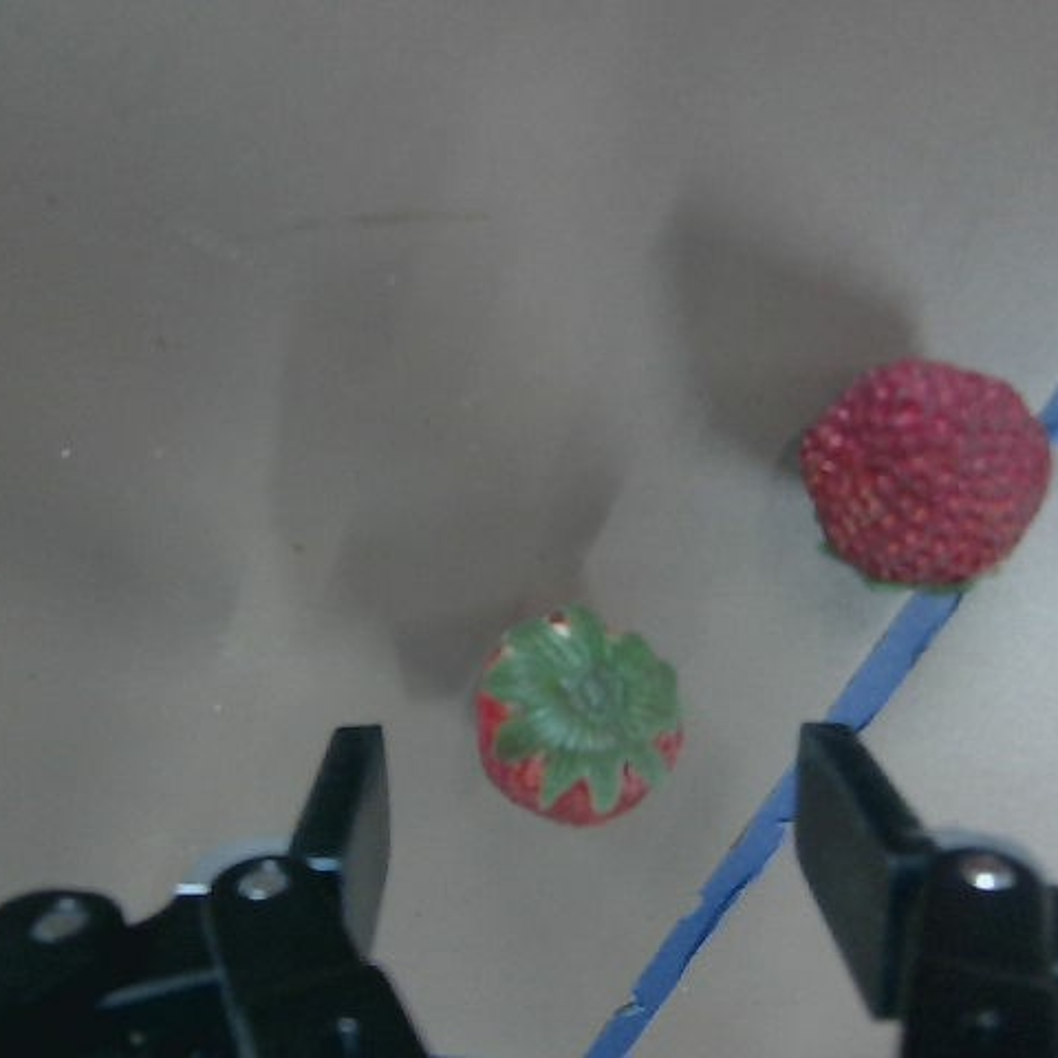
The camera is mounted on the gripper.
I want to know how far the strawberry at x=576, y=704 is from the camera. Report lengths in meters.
Somewhere near 0.158 meters.

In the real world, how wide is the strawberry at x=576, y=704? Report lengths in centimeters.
Something like 3.5 centimeters.

